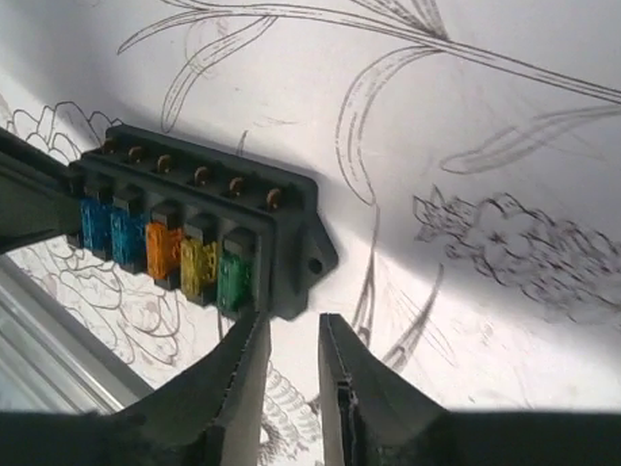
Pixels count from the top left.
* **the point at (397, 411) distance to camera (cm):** 7.9
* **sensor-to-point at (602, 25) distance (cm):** 12.0
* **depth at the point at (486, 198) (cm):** 14.6
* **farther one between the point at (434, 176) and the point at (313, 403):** point at (313, 403)
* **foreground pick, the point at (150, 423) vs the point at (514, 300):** point at (150, 423)
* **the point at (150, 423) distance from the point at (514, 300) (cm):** 11.4
